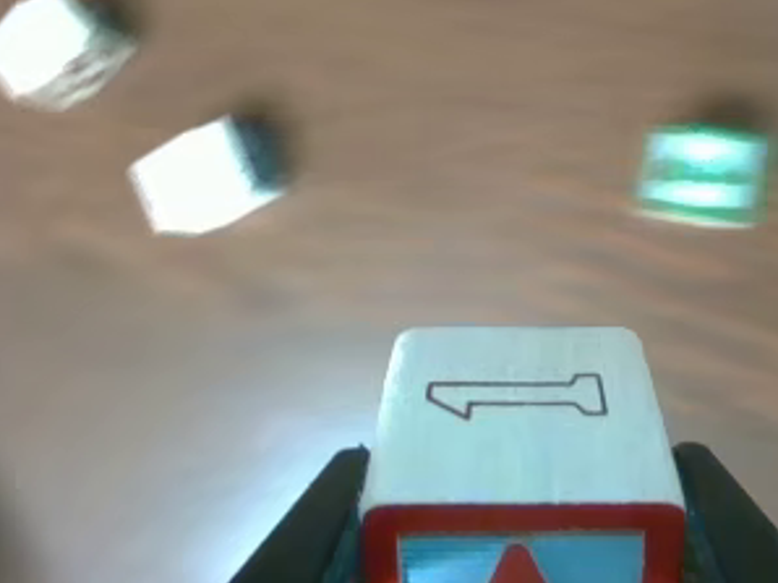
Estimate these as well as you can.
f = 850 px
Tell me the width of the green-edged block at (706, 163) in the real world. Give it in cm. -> Roughly 3 cm
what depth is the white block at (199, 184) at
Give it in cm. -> Roughly 31 cm
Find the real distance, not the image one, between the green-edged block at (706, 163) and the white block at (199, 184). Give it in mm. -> Roughly 180 mm
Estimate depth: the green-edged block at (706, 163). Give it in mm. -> Roughly 273 mm
